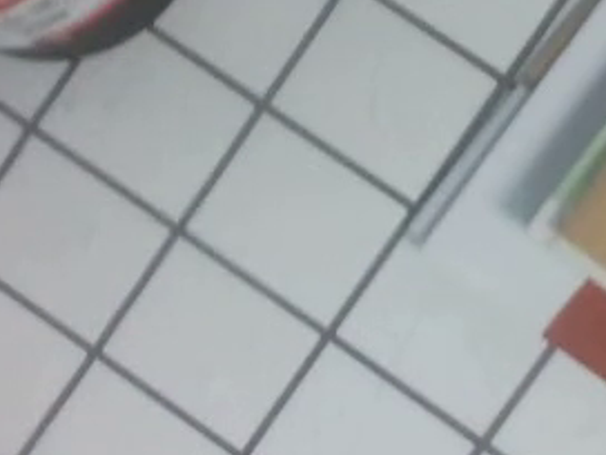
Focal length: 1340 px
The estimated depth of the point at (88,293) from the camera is 36.0 cm.
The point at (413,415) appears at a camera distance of 34.0 cm.
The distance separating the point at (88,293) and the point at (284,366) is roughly 5.6 cm.
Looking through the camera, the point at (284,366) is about 34.8 cm away.
